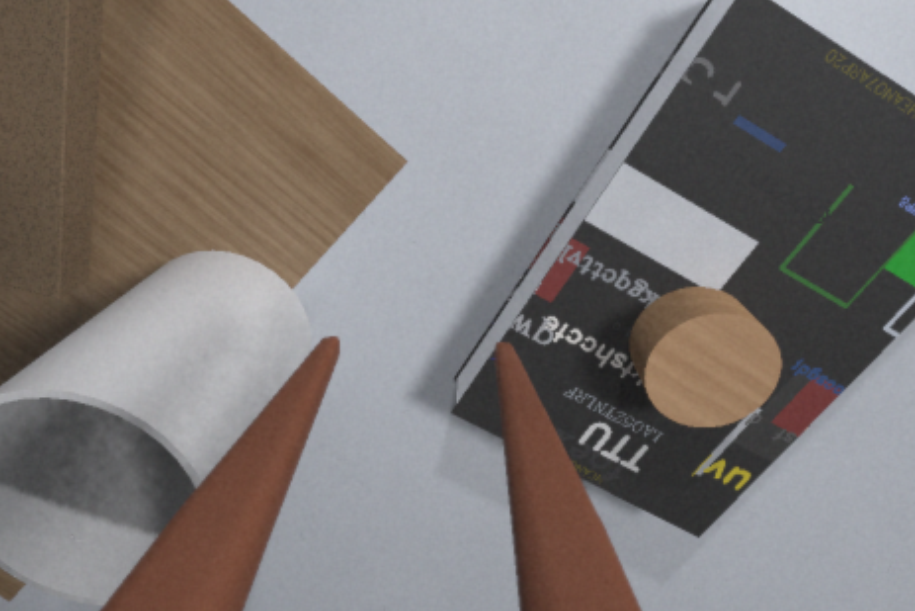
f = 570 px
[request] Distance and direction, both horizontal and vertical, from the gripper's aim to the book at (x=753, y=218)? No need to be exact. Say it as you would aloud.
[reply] Right: thirteen centimetres; up: one centimetre
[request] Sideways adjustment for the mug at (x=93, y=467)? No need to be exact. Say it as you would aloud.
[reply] Left: fourteen centimetres
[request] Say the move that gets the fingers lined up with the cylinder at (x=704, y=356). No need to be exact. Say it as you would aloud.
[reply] Right: eleven centimetres; down: three centimetres
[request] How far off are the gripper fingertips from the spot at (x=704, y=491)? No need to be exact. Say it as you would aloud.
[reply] Twenty centimetres
